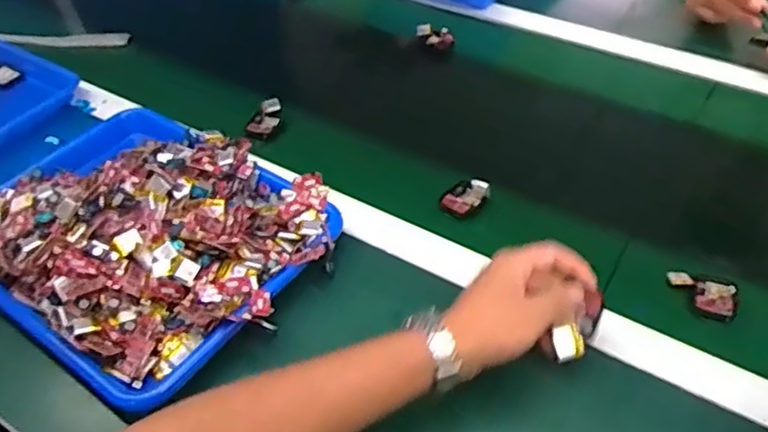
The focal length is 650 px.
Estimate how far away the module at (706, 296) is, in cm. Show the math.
Endpoints: (666, 281), (738, 296)
Physical size ≈ 6.6 cm
Size in the image = √((738 - 666)² + (296 - 281)²) = 74 px
Distance = focal length · physical size / size in the image = 650 · 6.6 / 74 = 58.0 cm
